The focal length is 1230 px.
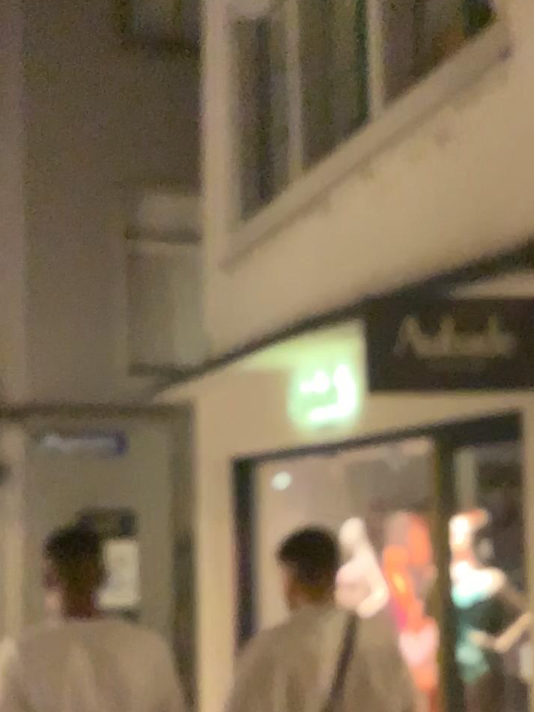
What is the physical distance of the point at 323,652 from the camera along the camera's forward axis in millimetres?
3222

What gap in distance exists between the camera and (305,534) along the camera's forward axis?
3395mm

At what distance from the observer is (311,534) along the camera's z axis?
3403 mm

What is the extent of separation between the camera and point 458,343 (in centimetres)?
463

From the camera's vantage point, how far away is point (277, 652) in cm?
324

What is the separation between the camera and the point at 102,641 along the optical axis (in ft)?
10.3
